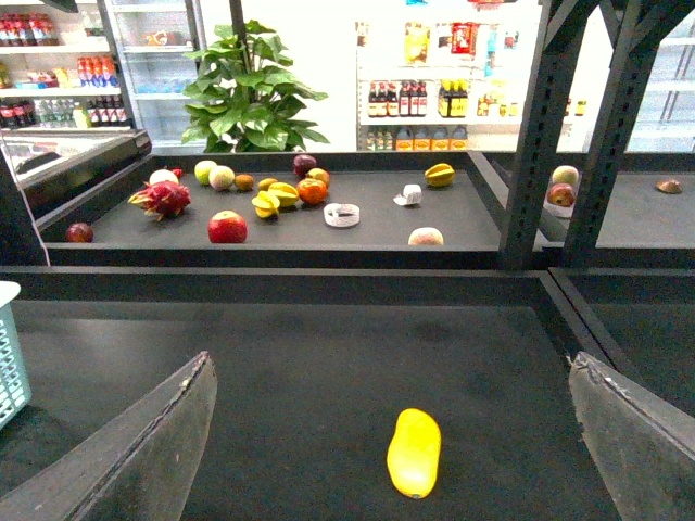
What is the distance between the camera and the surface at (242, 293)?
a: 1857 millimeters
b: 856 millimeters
b
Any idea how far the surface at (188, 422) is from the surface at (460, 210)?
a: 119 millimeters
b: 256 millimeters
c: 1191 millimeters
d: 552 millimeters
c
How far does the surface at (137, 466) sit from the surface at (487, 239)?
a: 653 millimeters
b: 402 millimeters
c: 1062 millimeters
c
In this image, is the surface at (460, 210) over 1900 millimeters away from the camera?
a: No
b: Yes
a
